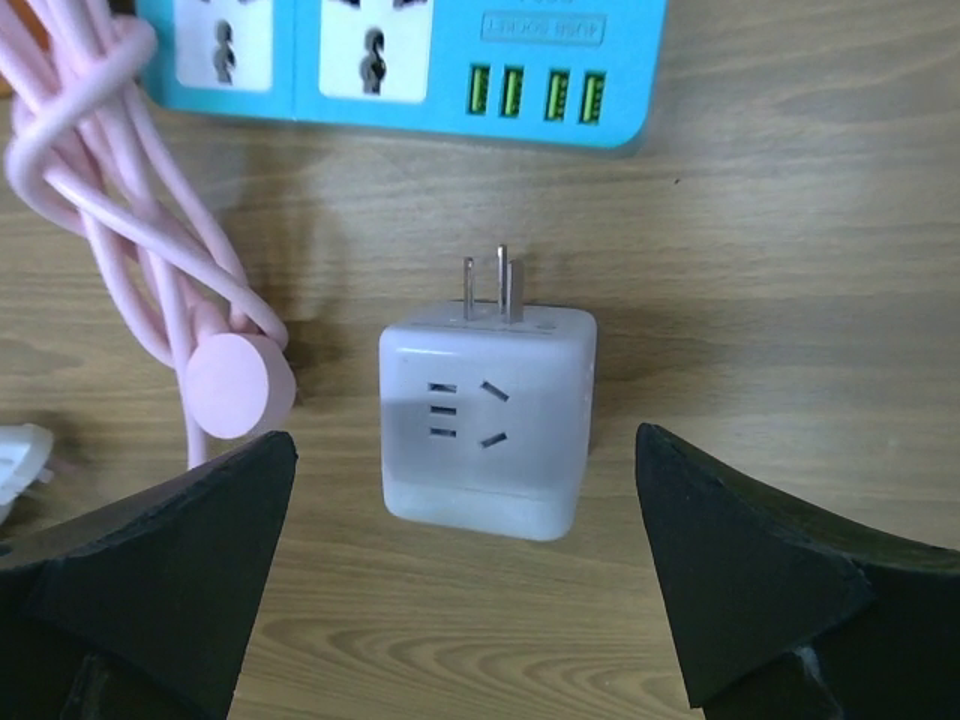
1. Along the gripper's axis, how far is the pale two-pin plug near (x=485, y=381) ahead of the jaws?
1.5cm
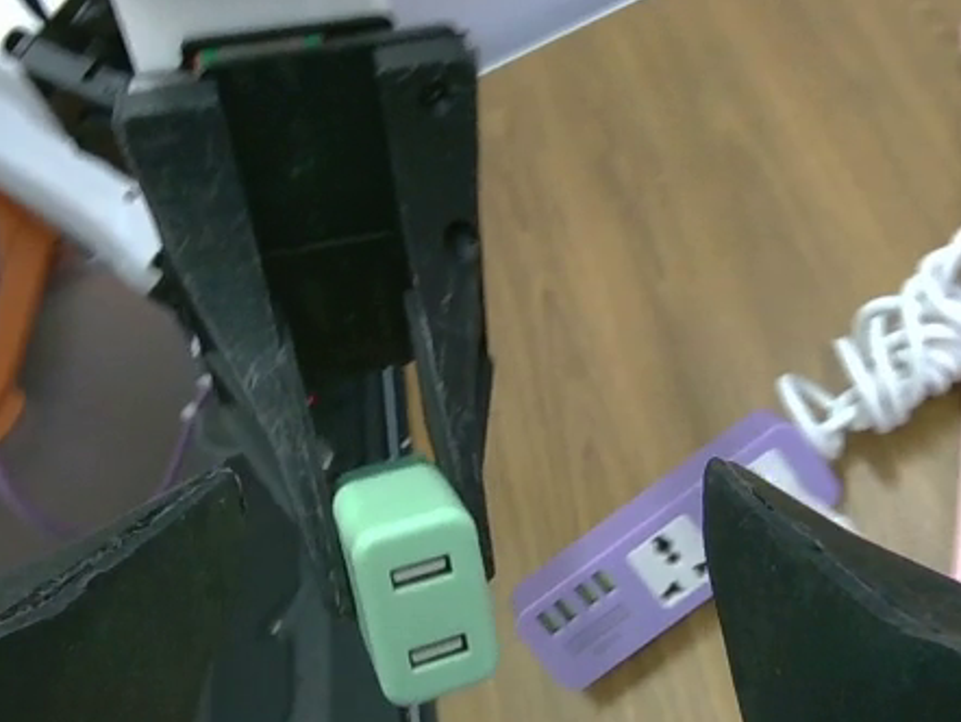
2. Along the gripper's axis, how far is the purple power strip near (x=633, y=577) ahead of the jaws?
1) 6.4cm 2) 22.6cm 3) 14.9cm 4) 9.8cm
4
